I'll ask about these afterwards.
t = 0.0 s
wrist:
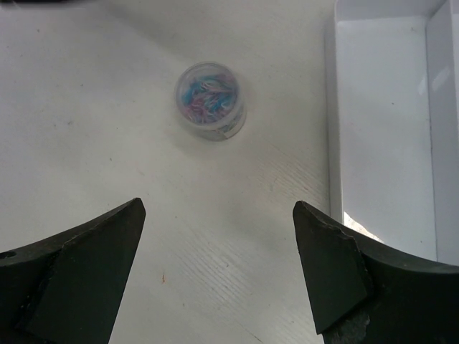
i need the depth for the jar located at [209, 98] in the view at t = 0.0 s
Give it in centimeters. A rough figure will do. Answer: It's 25cm away.
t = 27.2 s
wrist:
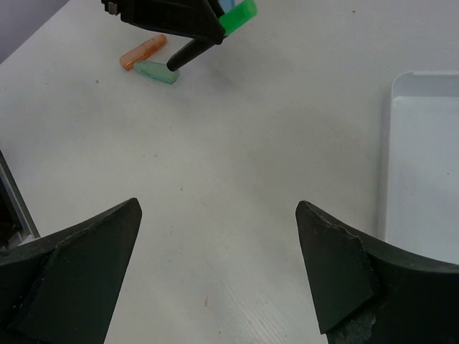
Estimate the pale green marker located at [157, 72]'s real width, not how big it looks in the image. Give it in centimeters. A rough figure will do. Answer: It measures about 3cm.
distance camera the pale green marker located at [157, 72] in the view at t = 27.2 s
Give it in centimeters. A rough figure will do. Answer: Close to 43cm.
